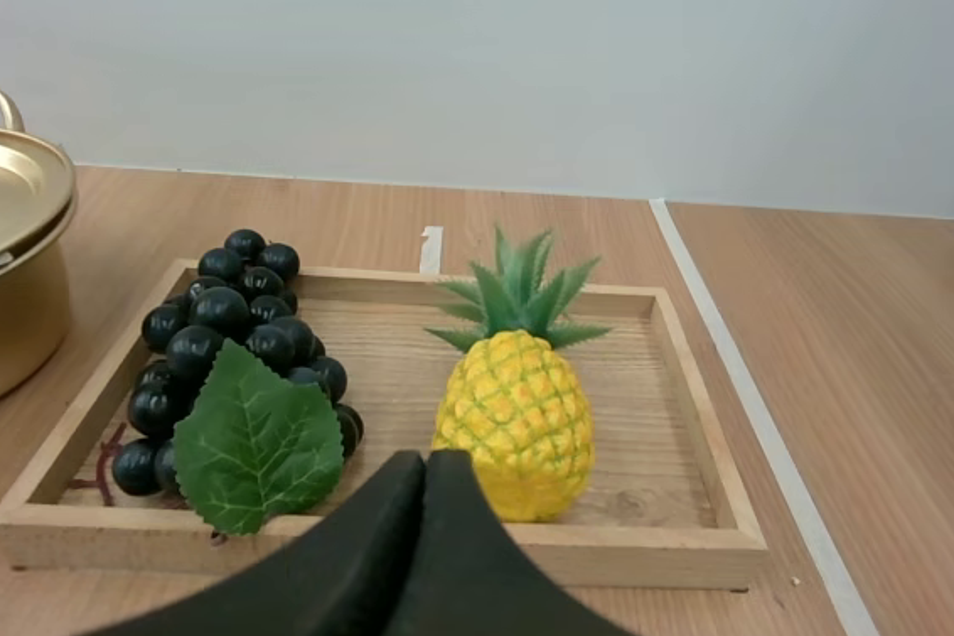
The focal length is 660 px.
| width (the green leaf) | 0.054 m |
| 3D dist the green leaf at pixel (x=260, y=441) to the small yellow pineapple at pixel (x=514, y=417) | 0.085 m |
